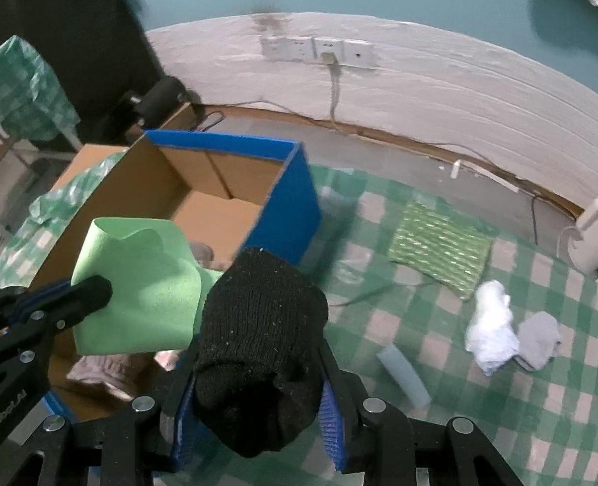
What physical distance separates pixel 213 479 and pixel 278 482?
0.196ft

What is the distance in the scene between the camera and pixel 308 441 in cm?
23.2

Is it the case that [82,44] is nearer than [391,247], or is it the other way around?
[391,247]

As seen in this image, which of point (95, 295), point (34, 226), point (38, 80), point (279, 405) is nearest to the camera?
point (279, 405)

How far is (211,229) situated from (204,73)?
2.973ft

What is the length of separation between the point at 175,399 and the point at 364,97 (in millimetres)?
932

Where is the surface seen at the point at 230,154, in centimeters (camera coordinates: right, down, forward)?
(-6.9, -9.4, 30.7)

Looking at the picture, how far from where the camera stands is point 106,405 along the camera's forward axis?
241 mm

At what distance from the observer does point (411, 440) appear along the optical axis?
0.060m

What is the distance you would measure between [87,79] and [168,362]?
1029mm

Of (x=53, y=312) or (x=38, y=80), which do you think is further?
(x=38, y=80)

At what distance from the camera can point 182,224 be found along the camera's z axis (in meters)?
0.387

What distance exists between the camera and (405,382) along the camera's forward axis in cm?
25.3

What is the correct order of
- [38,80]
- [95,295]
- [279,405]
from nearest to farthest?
[279,405]
[95,295]
[38,80]

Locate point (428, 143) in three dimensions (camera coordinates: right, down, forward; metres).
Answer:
(0.410, -0.313, 0.864)

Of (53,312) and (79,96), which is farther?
(79,96)

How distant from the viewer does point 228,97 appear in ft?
3.477

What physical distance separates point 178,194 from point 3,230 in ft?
2.022

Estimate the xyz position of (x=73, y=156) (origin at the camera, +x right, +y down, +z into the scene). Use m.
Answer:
(-0.736, -0.311, 0.793)

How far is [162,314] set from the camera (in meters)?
0.161

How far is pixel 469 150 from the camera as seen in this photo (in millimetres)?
800

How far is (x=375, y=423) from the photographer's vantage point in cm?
6.7

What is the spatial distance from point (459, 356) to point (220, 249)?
292 millimetres
